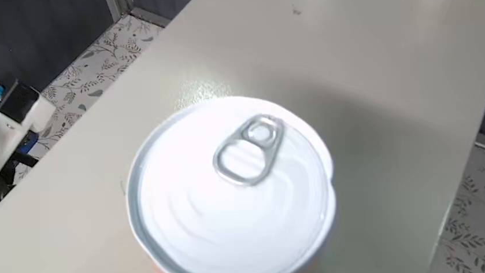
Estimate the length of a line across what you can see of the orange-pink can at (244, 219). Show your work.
Real size ≈ 7.1 cm
Edge pixels: (129, 176), (321, 248)
Size in pixels = √((321 - 129)² + (248 - 176)²) = 205 px
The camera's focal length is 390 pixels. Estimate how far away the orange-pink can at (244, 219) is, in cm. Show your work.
Distance = focal length × real size / size in pixels = 390 × 7.1 / 205 = 13.5 cm
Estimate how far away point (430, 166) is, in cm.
19.8
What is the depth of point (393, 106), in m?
0.222
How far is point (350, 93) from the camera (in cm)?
23.2
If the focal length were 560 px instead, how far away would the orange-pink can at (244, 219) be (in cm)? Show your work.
Distance = focal length × real size / size in pixels = 560 × 7.1 / 205 = 19.4 cm
